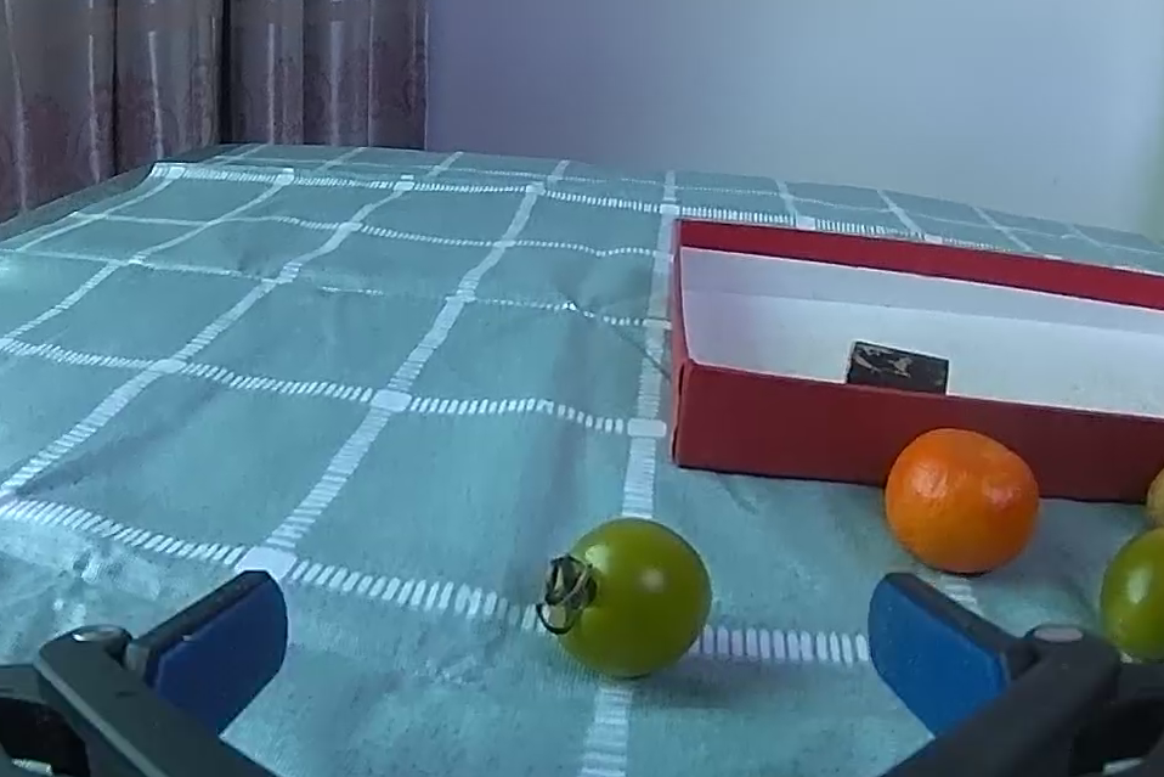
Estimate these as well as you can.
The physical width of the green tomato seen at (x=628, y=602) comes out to three centimetres.
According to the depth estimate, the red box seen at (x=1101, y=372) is thirty-seven centimetres from the camera.
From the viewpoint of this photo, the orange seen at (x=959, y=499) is twenty-two centimetres away.
